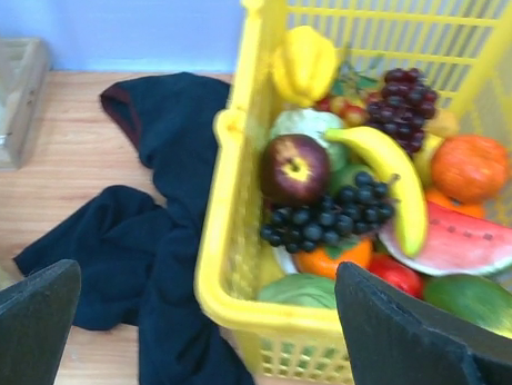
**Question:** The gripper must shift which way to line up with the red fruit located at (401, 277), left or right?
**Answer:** Right.

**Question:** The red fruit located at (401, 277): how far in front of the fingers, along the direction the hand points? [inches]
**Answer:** Roughly 6.0 in.

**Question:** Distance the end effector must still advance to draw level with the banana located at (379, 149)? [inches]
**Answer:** Roughly 10.6 in.

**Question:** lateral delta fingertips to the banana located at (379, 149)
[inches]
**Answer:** 6.7 in right.

